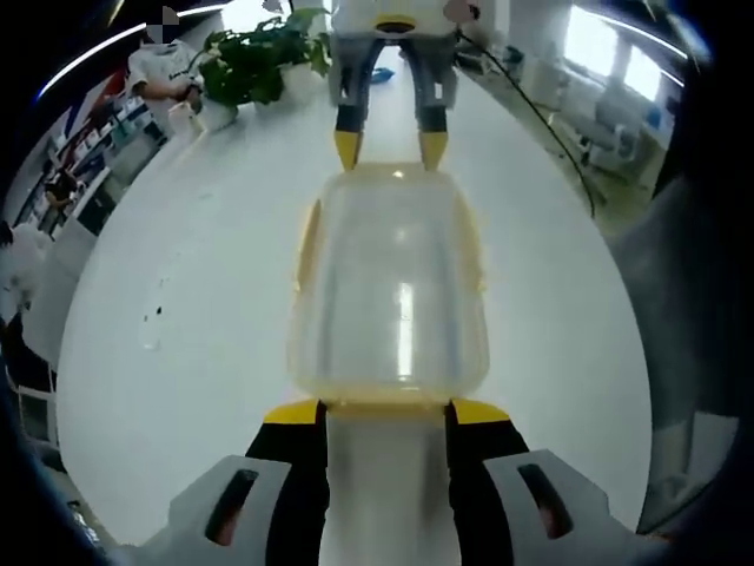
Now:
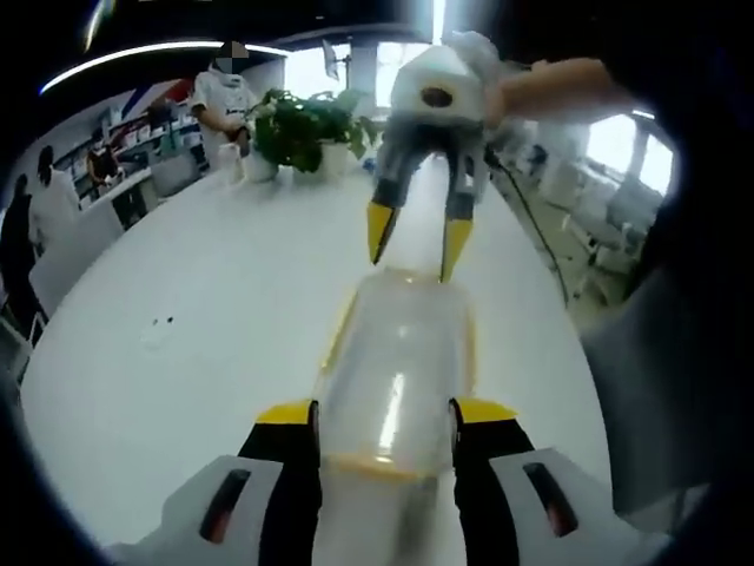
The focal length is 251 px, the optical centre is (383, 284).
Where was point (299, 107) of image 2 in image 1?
[246, 42]
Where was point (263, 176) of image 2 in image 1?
[222, 123]
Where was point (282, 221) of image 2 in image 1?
[254, 159]
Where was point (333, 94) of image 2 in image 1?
[282, 19]
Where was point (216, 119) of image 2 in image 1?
[160, 89]
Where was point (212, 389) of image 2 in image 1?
[225, 376]
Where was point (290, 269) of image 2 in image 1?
[275, 207]
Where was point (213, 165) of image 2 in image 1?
[169, 133]
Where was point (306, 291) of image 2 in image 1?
[300, 227]
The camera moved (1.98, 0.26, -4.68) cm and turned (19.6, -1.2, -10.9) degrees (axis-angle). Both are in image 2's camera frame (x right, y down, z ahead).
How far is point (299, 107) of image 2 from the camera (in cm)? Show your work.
In image 1: (246, 42)
Lens distortion: too large to triangulate
Estimated depth ≈ 48.5 cm
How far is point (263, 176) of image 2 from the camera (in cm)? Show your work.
In image 1: (222, 123)
Lens distortion: too large to triangulate
Estimated depth ≈ 66.2 cm
